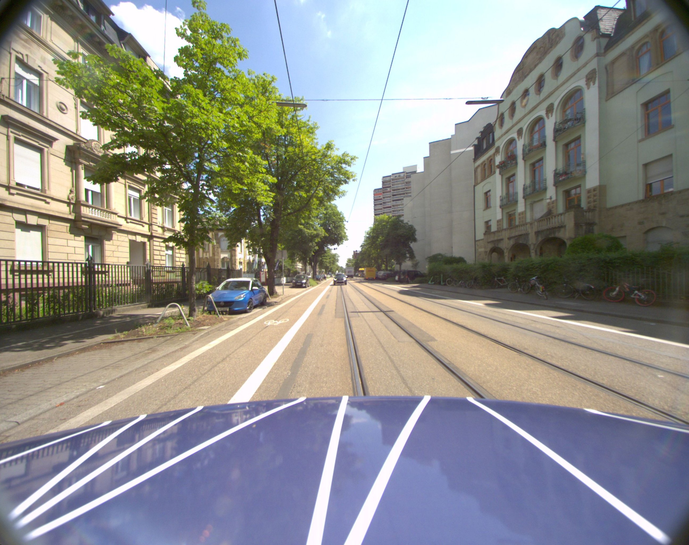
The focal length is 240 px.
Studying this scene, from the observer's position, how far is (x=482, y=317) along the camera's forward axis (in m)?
8.40

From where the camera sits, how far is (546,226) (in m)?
17.7

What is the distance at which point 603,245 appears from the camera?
464 inches

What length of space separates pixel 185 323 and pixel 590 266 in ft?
53.4

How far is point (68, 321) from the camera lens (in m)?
7.80

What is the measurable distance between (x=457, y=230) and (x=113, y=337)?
39115mm

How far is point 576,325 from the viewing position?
277 inches

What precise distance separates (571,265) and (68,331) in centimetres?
1980

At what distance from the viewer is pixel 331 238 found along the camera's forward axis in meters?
42.2

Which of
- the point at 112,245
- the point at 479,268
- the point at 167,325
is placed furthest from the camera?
the point at 479,268

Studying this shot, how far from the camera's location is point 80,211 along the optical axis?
1347 cm

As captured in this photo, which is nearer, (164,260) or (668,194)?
(668,194)

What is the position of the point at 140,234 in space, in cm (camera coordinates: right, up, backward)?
(-1504, 297, -1769)

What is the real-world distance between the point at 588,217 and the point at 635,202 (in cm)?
205

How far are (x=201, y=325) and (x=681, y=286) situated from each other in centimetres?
1704

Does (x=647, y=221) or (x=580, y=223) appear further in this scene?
(x=580, y=223)

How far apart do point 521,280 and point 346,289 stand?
14.0m

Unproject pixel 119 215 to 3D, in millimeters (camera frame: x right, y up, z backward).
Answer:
(-15166, 3974, -16232)

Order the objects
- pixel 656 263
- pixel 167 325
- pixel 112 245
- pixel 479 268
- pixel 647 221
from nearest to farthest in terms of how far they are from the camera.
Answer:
pixel 167 325, pixel 656 263, pixel 647 221, pixel 112 245, pixel 479 268

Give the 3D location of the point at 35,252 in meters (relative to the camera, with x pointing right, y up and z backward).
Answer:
(-15.22, 1.10, -11.85)

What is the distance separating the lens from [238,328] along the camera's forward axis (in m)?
8.12

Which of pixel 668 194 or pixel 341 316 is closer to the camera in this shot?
pixel 341 316

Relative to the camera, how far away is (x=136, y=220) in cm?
1745
